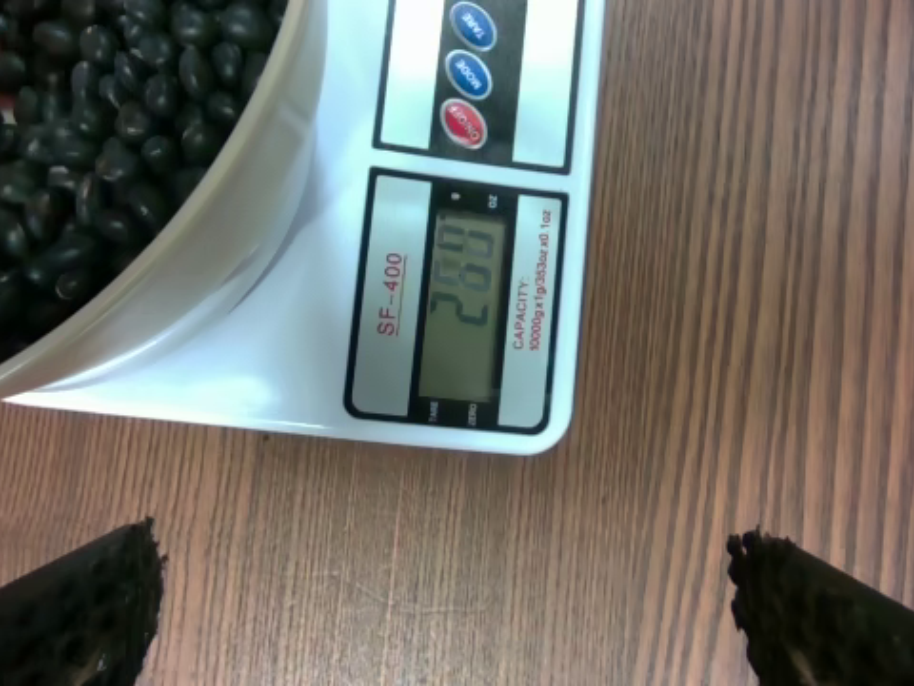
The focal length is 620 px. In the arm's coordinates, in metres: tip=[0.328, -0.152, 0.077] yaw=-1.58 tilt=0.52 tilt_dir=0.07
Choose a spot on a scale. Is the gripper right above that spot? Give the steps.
Scale: at (398, 336)
Spot straight below the gripper: (472, 478)
Error right in the picture ≈ -0.019 m
Error up in the picture ≈ 0.040 m
Picture right, in the arm's axes = (cos(yaw), sin(yaw)) = (cos(-1.58), sin(-1.58)) = (-0.009, -1.000)
Picture up, in the arm's axes = (-sin(yaw), cos(yaw)) = (1.000, -0.009)
Move = error right × picture right + error up × picture up = -0.019 × (-0.009, -1.000) + 0.040 × (1.000, -0.009) = (0.040, 0.019) m
Goal = tip + move = (0.328, -0.152) + (0.040, 0.019) = (0.368, -0.133) m
Length of the move = √(0.040² + 0.019²) = 0.044 m
Lined up (within 0.02 m)? 0.044 ≥ 0.02, so no
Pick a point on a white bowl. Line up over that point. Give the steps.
White bowl: at (191, 275)
Spot straight below the gripper: (472, 478)
Error right in the picture ≈ -0.044 m
Error up in the picture ≈ 0.045 m
Picture right, in the arm's axes = (cos(yaw), sin(yaw)) = (cos(-1.58), sin(-1.58)) = (-0.009, -1.000)
Picture up, in the arm's axes = (-sin(yaw), cos(yaw)) = (1.000, -0.009)
Move = error right × picture right + error up × picture up = -0.044 × (-0.009, -1.000) + 0.045 × (1.000, -0.009) = (0.045, 0.044) m
Goal = tip + move = (0.328, -0.152) + (0.045, 0.044) = (0.373, -0.108) m
Length of the move = √(0.045² + 0.044²) = 0.063 m
Lined up before the move (within 0.02 m)? 0.063 ≥ 0.02, so no
